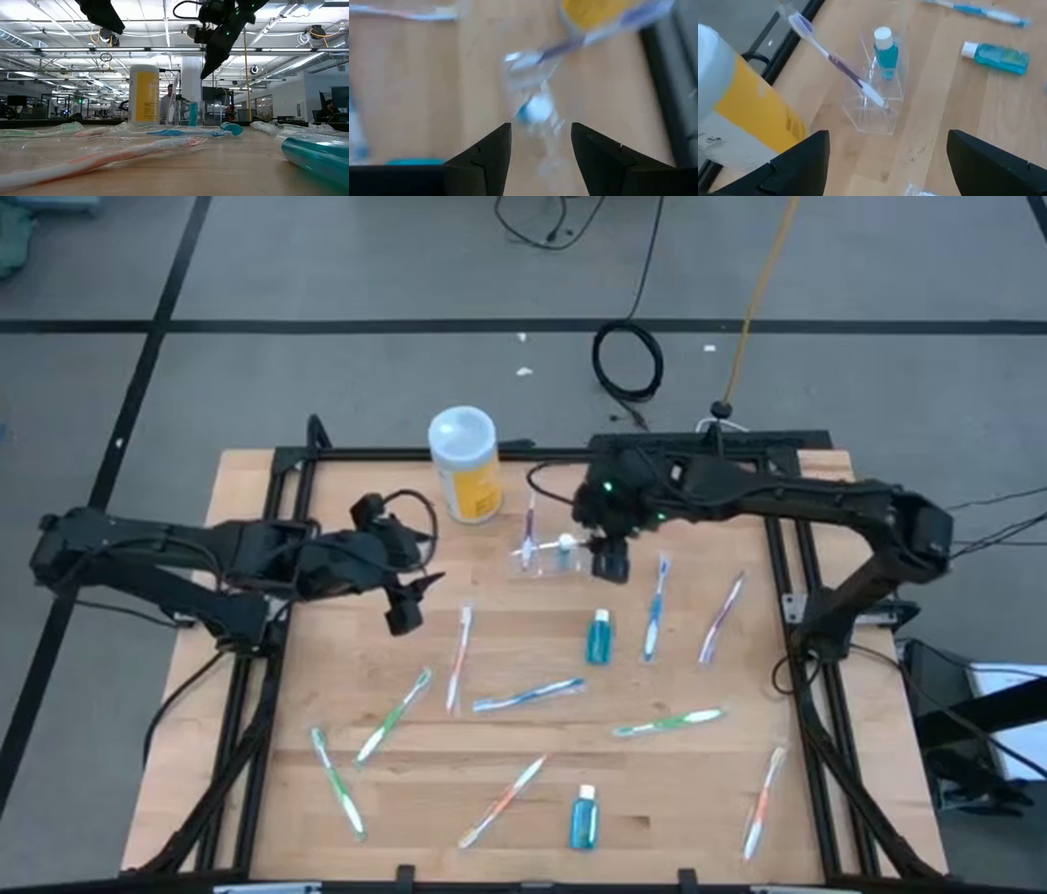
(1) Check whether the end effector's approach axis comes within 0.038 m of the small teal tube at pixel <885, 50>. (Y/N)
Solution: Y.
(2) How far does the hand need to go straight ahead to be even with the purple-handled toothbrush at pixel <847, 72>, in m? Just the number.
Solution: 0.226
(3) Would lining up on the purple-handled toothbrush at pixel <847, 72> mean heading right? (Y/N)
Solution: N.
(4) Compute the distance along the gripper's forward axis from the finger tips to the small teal tube at pixel <885, 50>. I need it in m. Just the number.
Solution: 0.253
